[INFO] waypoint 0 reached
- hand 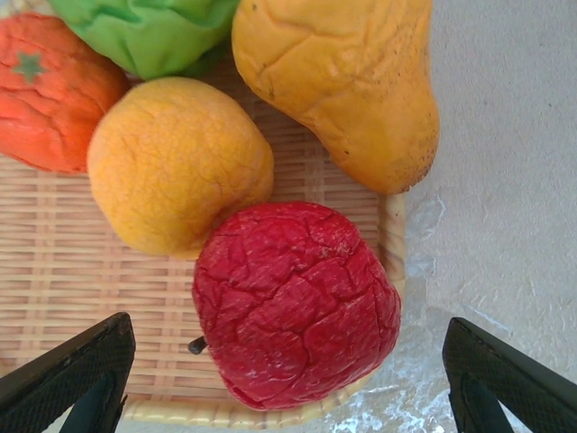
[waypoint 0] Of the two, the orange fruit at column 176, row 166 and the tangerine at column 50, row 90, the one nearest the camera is the orange fruit.
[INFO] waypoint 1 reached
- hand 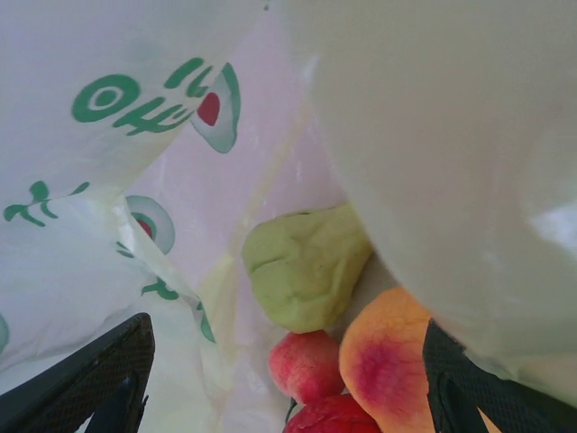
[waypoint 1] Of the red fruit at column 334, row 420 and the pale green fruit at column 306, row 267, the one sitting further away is the pale green fruit.
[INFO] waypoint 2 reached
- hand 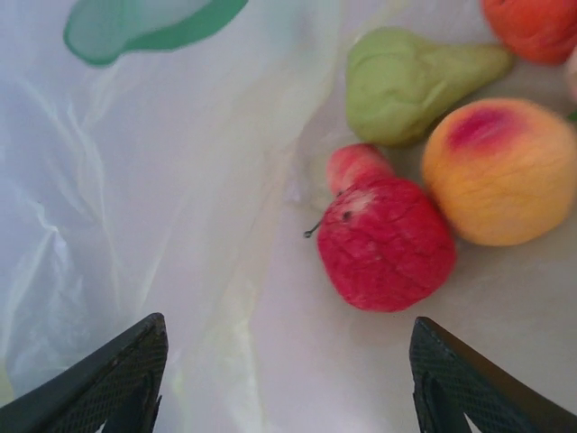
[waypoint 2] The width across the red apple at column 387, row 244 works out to 6.2cm.
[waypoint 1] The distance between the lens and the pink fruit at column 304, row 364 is 17.7cm.
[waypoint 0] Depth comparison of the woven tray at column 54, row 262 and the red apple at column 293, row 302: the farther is the woven tray.
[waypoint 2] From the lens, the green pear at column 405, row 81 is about 18.1cm away.
